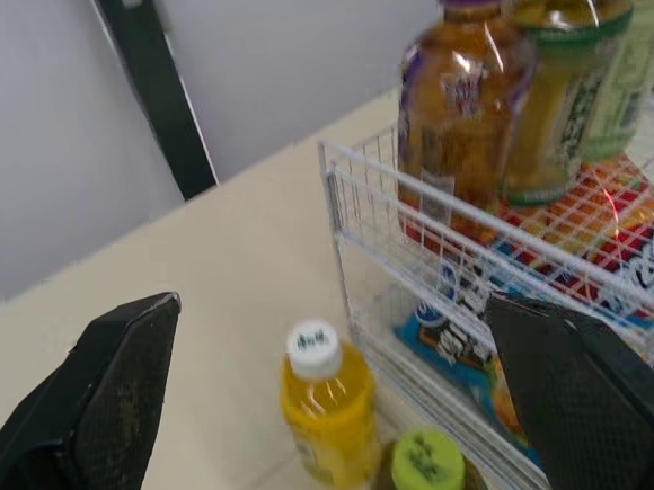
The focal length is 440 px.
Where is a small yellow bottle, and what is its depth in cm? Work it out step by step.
Location: (327, 389)
Endpoints: (283, 408), (372, 400)
Size in pixels = sqrt((372 - 283)**2 + (408 - 400)**2) = 89 px
Real size ~ 5.3 cm
Distance from the camera = focal length * real size / size in pixels = 440 * 5.3 / 89 = 26.2 cm
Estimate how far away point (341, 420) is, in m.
0.25
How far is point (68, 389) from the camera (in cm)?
6.2
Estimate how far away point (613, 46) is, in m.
0.22
